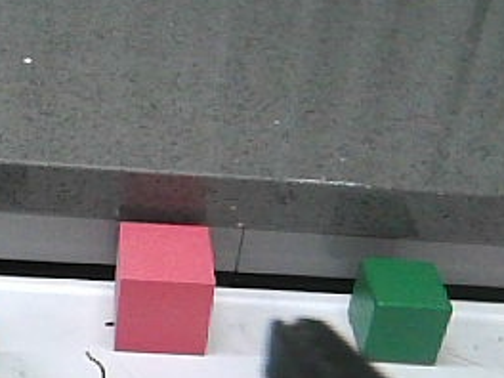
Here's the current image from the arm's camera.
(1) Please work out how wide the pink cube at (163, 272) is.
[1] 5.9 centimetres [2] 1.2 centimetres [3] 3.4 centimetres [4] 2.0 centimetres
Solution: 1
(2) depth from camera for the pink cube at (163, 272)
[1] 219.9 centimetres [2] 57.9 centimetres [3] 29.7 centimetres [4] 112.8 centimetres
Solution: 2
